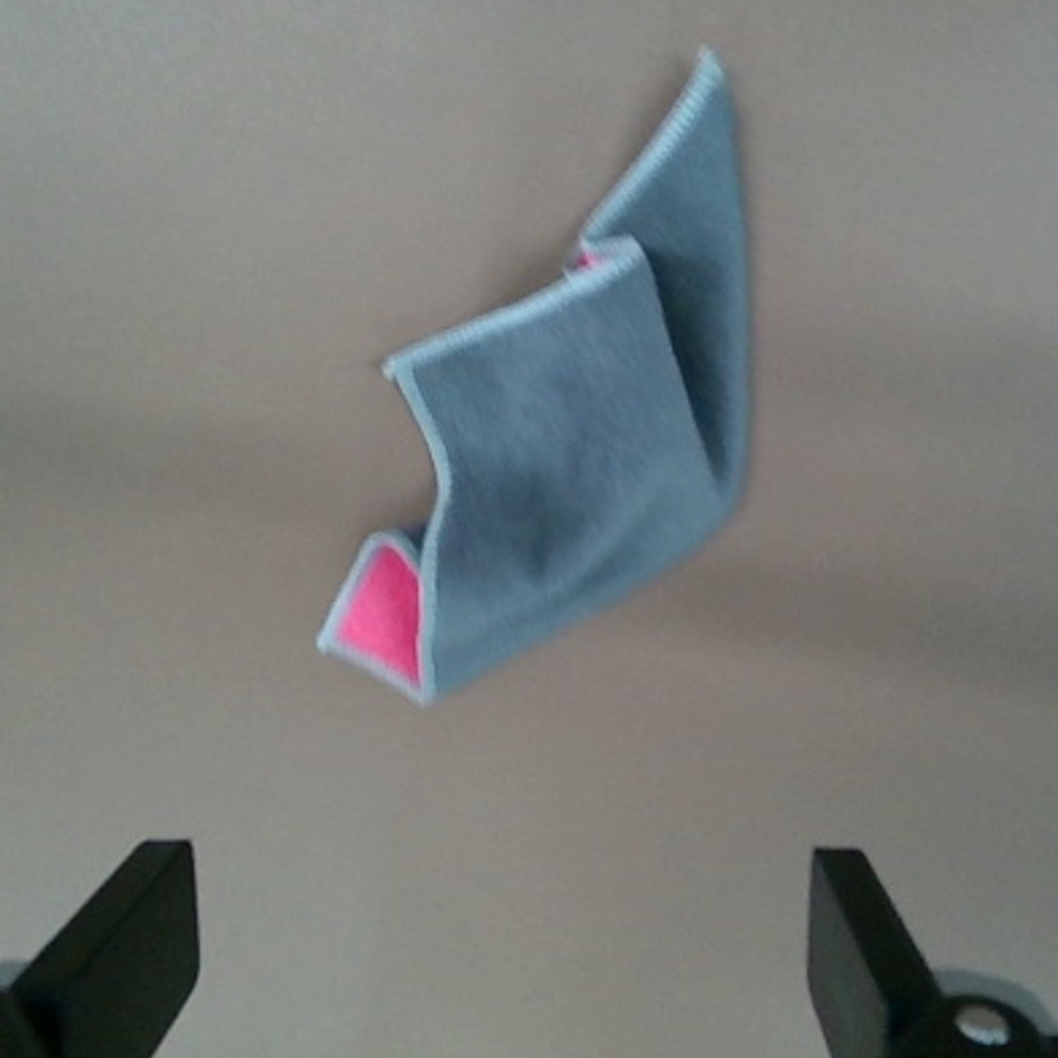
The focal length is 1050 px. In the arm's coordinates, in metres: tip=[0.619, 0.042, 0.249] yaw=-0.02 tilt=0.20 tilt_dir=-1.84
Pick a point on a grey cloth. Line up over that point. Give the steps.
Grey cloth: at (584, 411)
Spot straight below the gripper: (575, 463)
Error right in the picture ≈ 0.003 m
Error up in the picture ≈ 0.020 m
Picture right, in the arm's axes = (cos(yaw), sin(yaw)) = (cos(-0.02), sin(-0.02)) = (1.000, -0.020)
Picture up, in the arm's axes = (-sin(yaw), cos(yaw)) = (0.020, 1.000)
Move = error right × picture right + error up × picture up = 0.003 × (1.000, -0.020) + 0.020 × (0.020, 1.000) = (0.003, 0.020) m
Goal = tip + move = (0.619, 0.042) + (0.003, 0.020) = (0.622, 0.062) m
Length of the move = √(0.003² + 0.020²) = 0.02022 m
Lined up before moving (within 0.02 m)? 0.02022 ≥ 0.02, so no
